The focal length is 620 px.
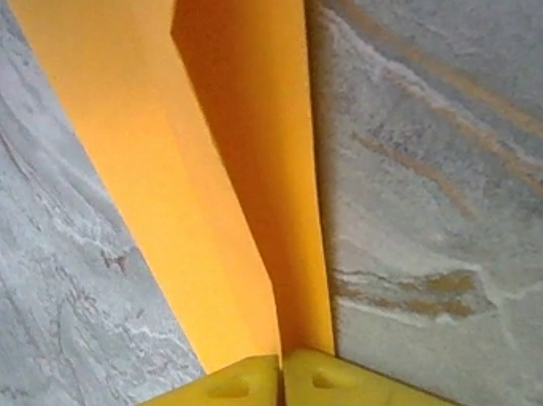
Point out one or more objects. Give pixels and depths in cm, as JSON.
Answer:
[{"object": "paper", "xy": [227, 84], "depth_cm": 8.7}]

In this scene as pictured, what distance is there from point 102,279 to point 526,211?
10.9 centimetres

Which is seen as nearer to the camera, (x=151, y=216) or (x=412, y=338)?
(x=412, y=338)

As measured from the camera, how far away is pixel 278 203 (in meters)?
0.087

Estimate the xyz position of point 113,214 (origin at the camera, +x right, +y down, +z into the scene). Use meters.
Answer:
(-0.034, 0.002, 0.136)

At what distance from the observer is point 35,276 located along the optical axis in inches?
7.30

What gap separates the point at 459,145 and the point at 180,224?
0.188 feet

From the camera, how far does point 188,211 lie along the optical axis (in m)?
0.107

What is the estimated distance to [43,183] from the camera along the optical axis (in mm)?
163

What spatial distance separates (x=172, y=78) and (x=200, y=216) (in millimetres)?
23

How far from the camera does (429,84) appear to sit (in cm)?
6.8

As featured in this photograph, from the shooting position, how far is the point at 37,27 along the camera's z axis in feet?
0.456

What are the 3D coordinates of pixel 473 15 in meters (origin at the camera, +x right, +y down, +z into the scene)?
(0.021, -0.019, 0.062)

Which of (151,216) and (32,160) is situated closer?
(151,216)

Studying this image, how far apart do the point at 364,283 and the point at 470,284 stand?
0.016 meters

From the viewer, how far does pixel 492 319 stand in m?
0.070

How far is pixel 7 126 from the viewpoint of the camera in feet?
0.575

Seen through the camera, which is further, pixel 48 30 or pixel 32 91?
pixel 32 91
